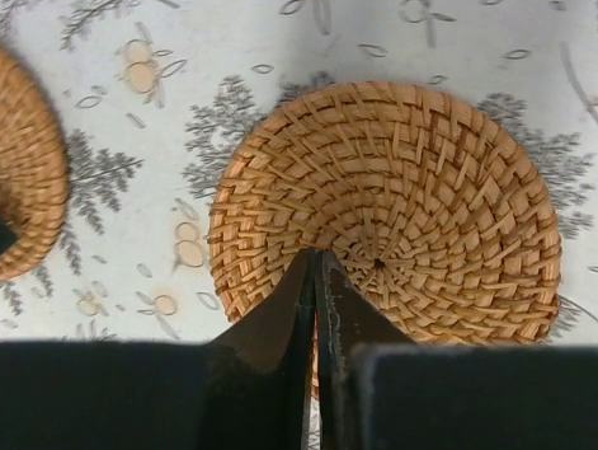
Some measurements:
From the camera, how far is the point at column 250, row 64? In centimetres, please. It's about 14.5 centimetres away.
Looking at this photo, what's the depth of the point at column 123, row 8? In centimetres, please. I'd estimate 15.0 centimetres.
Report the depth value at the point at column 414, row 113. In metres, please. Around 0.132 metres.
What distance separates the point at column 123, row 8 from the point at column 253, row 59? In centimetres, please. roughly 4.4 centimetres
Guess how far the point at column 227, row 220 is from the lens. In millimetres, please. I'd say 157 millimetres.
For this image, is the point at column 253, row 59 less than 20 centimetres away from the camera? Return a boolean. True
